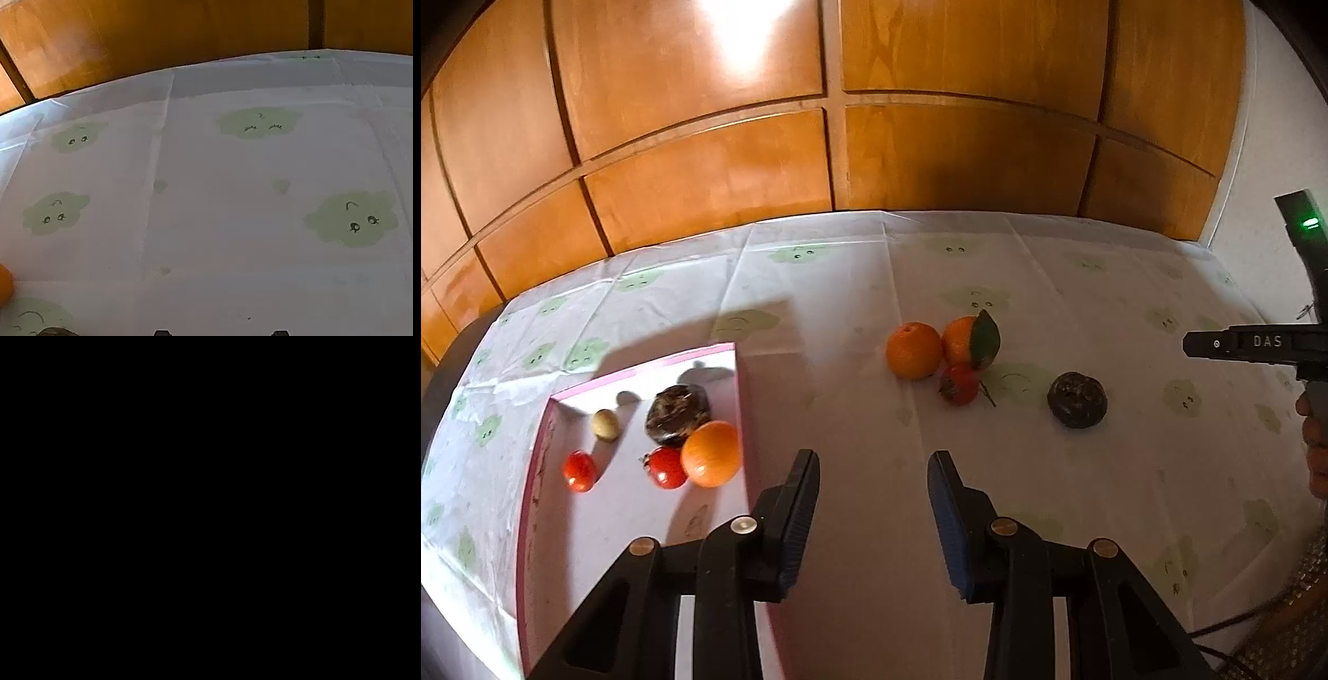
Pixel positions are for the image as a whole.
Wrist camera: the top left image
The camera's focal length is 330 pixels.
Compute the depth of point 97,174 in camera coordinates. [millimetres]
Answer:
About 278 mm.
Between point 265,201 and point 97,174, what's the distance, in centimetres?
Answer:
About 14.7 cm.
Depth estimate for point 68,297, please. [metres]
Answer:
About 0.202 m.
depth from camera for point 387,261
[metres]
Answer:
About 0.180 m.
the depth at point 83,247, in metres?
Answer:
About 0.228 m.
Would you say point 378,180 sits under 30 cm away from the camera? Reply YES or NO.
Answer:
YES.
